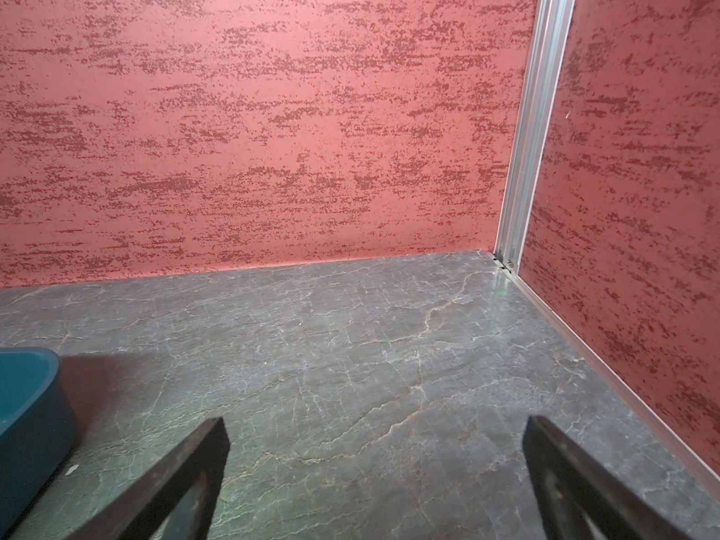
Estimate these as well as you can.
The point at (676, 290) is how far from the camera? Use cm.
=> Estimated at 26.8 cm.
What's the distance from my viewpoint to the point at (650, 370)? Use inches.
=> It's about 11.8 in away.
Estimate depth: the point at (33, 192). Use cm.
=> The point at (33, 192) sits about 44.1 cm away.
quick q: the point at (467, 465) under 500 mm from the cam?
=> Yes
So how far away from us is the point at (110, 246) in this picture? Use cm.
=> Depth: 48.4 cm.
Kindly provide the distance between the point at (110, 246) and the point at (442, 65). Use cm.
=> 55.2 cm
